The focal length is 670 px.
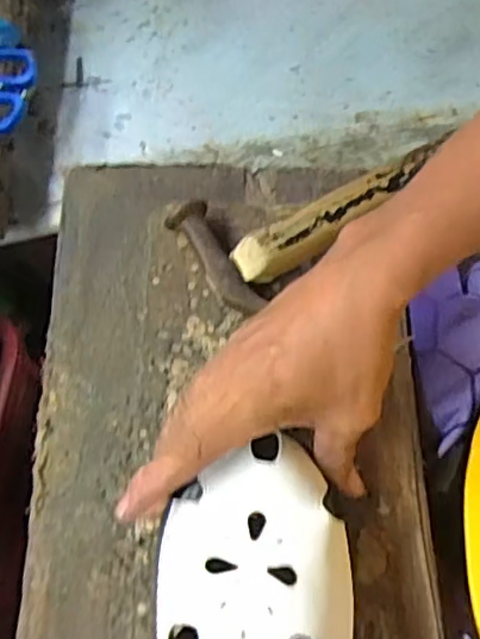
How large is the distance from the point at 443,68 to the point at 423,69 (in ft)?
0.071

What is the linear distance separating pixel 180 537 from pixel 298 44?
544 mm

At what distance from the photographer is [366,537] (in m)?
0.425

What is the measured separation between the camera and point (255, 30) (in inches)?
28.15

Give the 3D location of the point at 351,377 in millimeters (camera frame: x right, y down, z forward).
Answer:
(60, 31, 361)

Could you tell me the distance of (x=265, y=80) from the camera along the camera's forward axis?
69.3 cm

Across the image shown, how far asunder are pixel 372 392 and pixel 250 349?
0.070 m

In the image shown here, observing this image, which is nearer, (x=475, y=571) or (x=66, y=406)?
(x=475, y=571)

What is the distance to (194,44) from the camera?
70.6 centimetres

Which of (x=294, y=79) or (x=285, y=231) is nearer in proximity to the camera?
(x=285, y=231)

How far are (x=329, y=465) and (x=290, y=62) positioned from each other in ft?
1.547

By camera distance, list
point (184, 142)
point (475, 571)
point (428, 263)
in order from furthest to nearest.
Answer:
point (184, 142)
point (475, 571)
point (428, 263)

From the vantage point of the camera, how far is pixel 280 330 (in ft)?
1.207

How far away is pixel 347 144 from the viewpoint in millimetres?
659

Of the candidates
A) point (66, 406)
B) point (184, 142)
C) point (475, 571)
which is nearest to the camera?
point (475, 571)

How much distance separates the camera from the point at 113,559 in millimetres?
418

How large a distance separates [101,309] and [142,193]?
0.096 m

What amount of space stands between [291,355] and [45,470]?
7.07 inches

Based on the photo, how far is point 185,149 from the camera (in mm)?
657

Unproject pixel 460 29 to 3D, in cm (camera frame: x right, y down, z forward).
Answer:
(24.5, -32.3, 70.6)

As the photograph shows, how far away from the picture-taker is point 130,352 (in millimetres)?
458

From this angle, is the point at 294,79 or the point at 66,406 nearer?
the point at 66,406

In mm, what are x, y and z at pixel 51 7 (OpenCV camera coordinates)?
(-203, -336, 700)
